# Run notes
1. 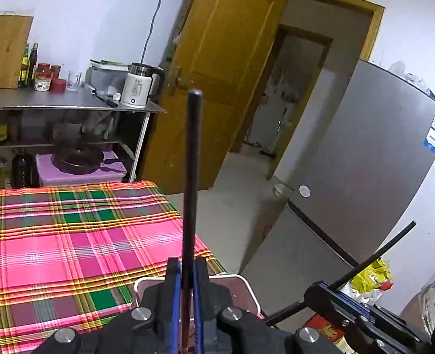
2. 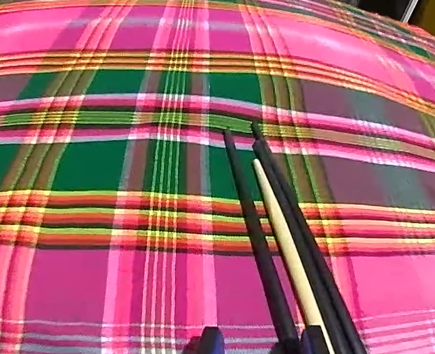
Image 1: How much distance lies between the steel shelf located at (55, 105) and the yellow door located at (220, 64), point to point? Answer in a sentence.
The distance from the steel shelf located at (55, 105) to the yellow door located at (220, 64) is 42.6 in.
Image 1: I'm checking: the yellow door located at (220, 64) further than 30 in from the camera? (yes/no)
yes
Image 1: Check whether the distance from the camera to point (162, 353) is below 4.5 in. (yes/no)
yes
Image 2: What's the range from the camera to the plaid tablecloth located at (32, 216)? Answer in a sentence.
Measured from the camera, the plaid tablecloth located at (32, 216) is 5.7 in away.
